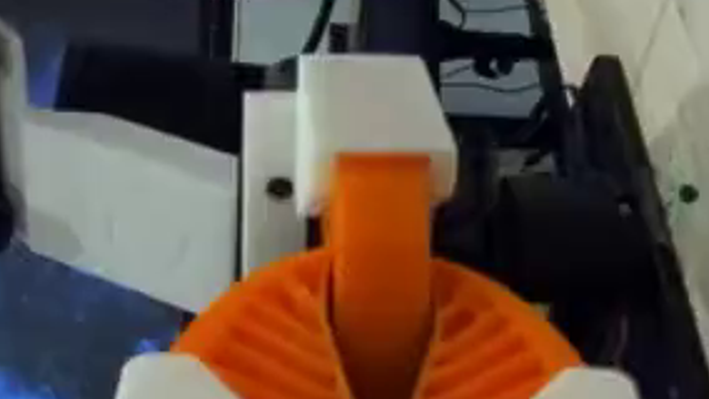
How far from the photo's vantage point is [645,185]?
43.1 centimetres

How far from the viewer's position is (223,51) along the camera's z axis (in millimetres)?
2581

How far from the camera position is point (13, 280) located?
2588 millimetres

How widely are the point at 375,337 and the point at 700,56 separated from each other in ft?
0.92

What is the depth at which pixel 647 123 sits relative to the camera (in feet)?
1.46

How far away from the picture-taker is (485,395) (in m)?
0.16

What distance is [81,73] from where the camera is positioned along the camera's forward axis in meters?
0.34

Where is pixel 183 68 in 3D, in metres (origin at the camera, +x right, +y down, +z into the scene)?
(-0.064, -0.049, 0.346)

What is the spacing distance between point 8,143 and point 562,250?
24.0cm

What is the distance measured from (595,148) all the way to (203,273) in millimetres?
258

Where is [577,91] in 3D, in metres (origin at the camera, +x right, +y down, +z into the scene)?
(0.125, -0.061, 0.512)

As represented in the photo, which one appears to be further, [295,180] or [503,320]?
[295,180]

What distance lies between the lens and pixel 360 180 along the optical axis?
17.5 centimetres

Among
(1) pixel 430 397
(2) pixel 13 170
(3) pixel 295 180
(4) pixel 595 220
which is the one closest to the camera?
(1) pixel 430 397

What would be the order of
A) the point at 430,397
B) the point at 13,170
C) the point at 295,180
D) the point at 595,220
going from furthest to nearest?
the point at 595,220
the point at 13,170
the point at 295,180
the point at 430,397

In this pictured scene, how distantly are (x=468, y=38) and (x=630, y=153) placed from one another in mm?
630

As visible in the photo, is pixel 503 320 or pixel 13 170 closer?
pixel 503 320

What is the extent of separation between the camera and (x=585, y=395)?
0.507ft

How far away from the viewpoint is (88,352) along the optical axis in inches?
100.15

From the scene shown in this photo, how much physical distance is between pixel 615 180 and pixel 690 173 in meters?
0.05

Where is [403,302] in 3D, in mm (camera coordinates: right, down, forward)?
(9, 20, 173)

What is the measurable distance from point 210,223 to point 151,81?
75mm
